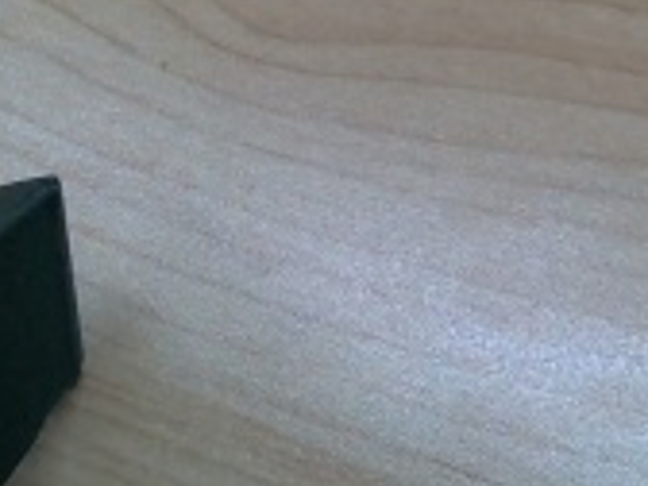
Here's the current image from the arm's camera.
Input: Check whether the point at <82, 233> lies at a greater depth than the point at <13, 426>. Format: JSON
Output: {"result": true}
Input: Tell me how far into the scene the point at <156, 352> sits, measured from the camera. (Unit: cm) Round it. Format: JSON
Output: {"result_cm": 10}
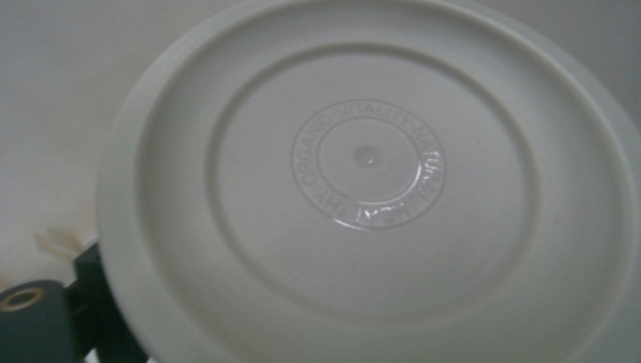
Input: Tell me how far into the scene the point at <35, 173> sits, measured from the camera. (Unit: cm) Round it. Format: JSON
Output: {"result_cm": 10}
